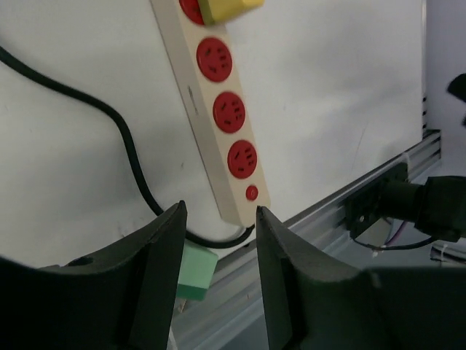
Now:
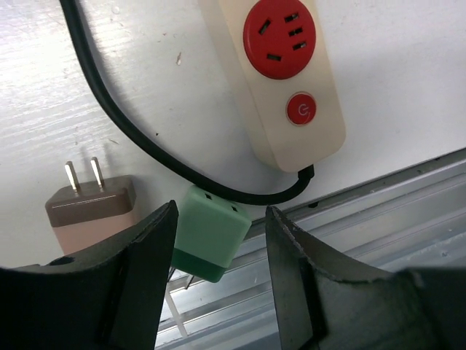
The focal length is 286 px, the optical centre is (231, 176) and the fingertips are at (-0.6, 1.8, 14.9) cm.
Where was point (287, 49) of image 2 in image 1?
[246, 165]
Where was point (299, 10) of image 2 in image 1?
[250, 147]
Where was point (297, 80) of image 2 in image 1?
[249, 178]
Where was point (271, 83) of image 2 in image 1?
[239, 181]
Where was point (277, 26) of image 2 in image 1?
[241, 155]
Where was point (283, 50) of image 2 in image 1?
[244, 166]
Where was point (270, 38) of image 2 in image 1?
[239, 161]
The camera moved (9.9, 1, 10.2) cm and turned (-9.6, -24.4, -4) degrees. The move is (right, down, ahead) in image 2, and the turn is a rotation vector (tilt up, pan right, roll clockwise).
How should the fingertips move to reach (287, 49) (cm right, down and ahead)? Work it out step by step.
Same point in image 1: (246, 165)
Lens distortion: small
Without the rotation = (246, 165) rotated by (9.6, 24.4, 4) degrees = (384, 117)
Disparity in x = 384 - 287 = 97 px
Pixels from centre = 384 - 231 = 153 px
Depth = (focal length × move right - pixels from centre × move ahead) / disparity = (286 × 9.9 - 153 × 10.2) / 97 = (2831.4 - 1560.6) / 97 = 1270.8 / 97 = 13.1 cm
Right of the camera = (x - centre x) × depth / focal length = (287 - 231) × 13.1 / 286 = 2.6 cm
Down from the camera = (y - centre y) × depth / focal length = (49 - 176) × 13.1 / 286 = -5.8 cm
Offset = (right, down, depth) - fingertips = (2.6, -5.8, 13.1) - (-0.6, 1.8, 14.9) = (3.2, -7.6, -1.8) cm
Between the fingers? no
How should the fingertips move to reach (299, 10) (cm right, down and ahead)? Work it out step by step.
Same point in image 1: (250, 147)
Lens distortion: small
Without the rotation = (250, 147) rotated by (9.6, 24.4, 4) degrees = (392, 95)
Disparity in x = 392 - 299 = 93 px
Pixels from centre = 392 - 231 = 161 px
Depth = (focal length × move right - pixels from centre × move ahead) / disparity = (286 × 9.9 - 161 × 10.2) / 93 = (2831.4 - 1642.2) / 93 = 1189.2 / 93 = 12.8 cm
Right of the camera = (x - centre x) × depth / focal length = (299 - 231) × 12.8 / 286 = 3.0 cm
Down from the camera = (y - centre y) × depth / focal length = (10 - 176) × 12.8 / 286 = -7.4 cm
Offset = (right, down, depth) - fingertips = (3.0, -7.4, 12.8) - (-0.6, 1.8, 14.9) = (3.6, -9.2, -2.1) cm
Between the fingers? no
